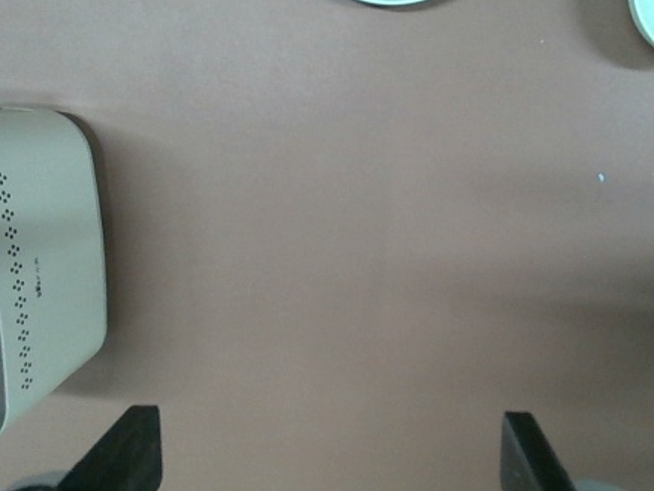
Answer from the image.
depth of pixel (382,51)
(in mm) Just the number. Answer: 510
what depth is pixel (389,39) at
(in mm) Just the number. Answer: 507
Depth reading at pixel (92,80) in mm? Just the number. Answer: 549
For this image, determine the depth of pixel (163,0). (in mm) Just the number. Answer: 523
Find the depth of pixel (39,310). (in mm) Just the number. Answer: 476
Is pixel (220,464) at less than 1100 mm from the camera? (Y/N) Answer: Y
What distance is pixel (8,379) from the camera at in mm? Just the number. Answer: 449
